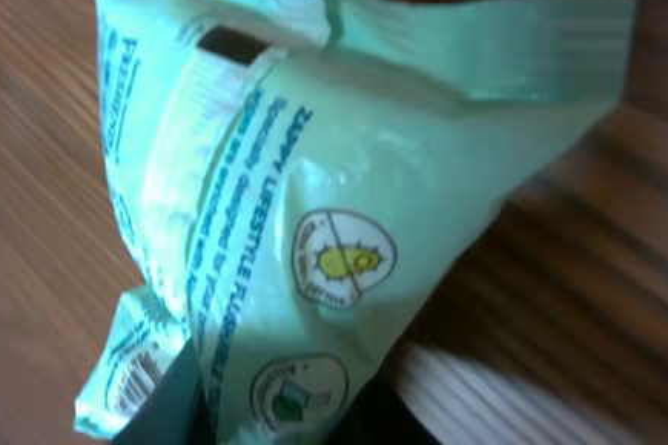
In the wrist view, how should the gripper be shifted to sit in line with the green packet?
Right: 0.8 cm, up: 5.1 cm.
